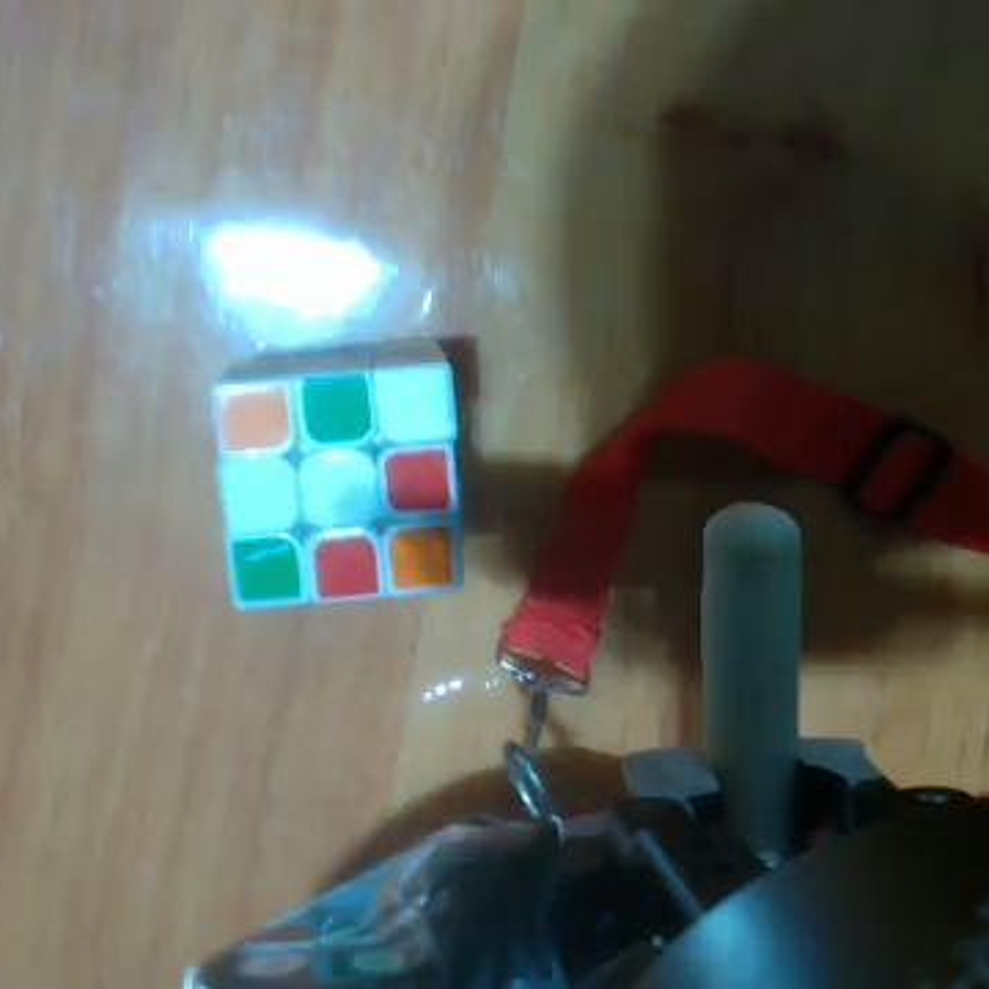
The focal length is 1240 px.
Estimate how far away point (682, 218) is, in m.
0.337
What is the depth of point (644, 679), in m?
0.364
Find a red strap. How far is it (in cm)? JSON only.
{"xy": [828, 438], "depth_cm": 34.7}
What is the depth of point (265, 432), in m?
0.284
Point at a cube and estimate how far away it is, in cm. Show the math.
Position in the image: (333, 416)
Opposite edges: (218, 484), (456, 464)
Size in pixels = √((456 - 218)² + (484 - 464)²) = 239 px
Actual size ≈ 5.5 cm
Distance = focal length · actual size / size in pixels = 1240 · 5.5 / 239 = 28.5 cm
